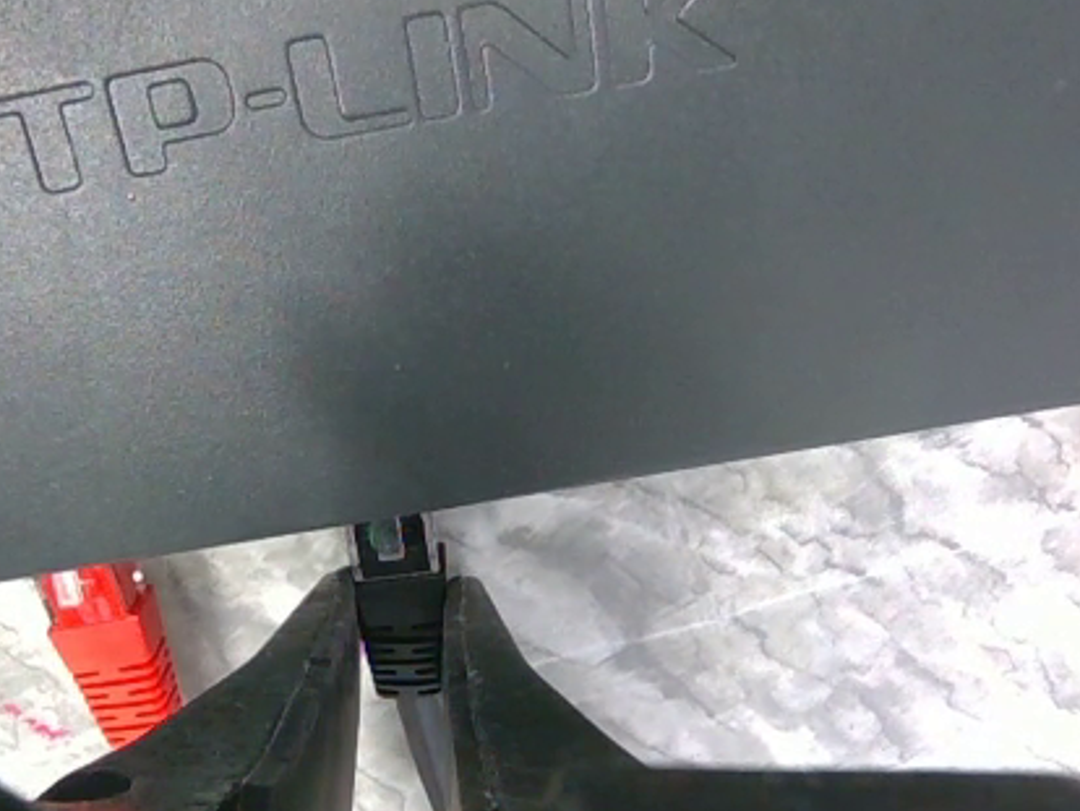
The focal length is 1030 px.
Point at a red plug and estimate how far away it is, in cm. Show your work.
Location: (108, 621)
Opposite edges: (68, 664), (164, 641)
Span in pixels = sqrt((164 - 68)^2 + (664 - 641)^2) = 99 px
Real span ≈ 1.3 cm
Depth = focal length * real span / span in pixels = 1030 * 1.3 / 99 = 13.5 cm
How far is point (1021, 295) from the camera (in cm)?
11.1
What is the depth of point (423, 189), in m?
0.107
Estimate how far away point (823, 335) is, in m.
0.113
